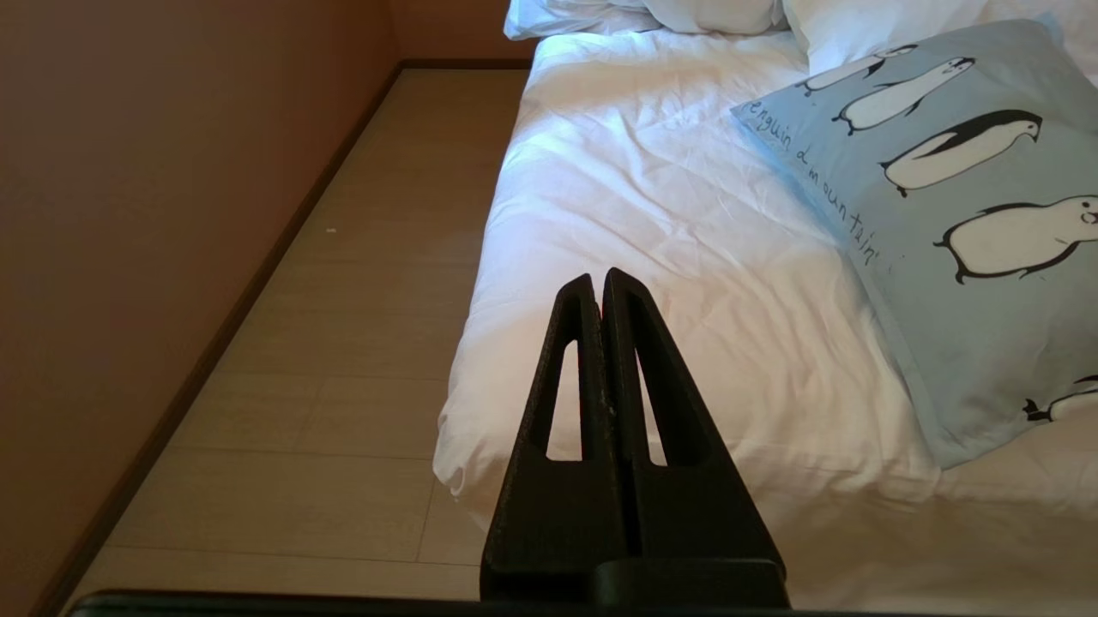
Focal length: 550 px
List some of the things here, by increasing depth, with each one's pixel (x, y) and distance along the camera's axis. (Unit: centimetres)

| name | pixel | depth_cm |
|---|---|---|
| blue penguin pillow | [956, 172] | 50.7 |
| white bed | [624, 152] | 76.4 |

